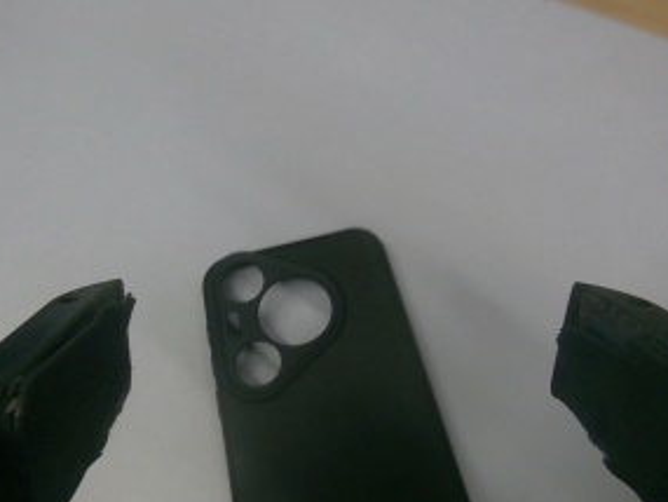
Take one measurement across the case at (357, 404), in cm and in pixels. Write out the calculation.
True span ≈ 7.5 cm
Edge pixels: (223, 424), (431, 394)
Span in the image = √((431 - 223)² + (424 - 394)²) = 210 px
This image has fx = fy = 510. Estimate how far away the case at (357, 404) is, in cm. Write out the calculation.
Depth = focal length × true span / span in the image = 510 × 7.5 / 210 = 18.2 cm
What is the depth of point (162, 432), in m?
0.19
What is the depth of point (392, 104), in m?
0.25
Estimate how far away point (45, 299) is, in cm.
22.9
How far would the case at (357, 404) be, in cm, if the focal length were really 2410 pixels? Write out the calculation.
Depth = focal length × true span / span in the image = 2410 × 7.5 / 210 = 86.1 cm
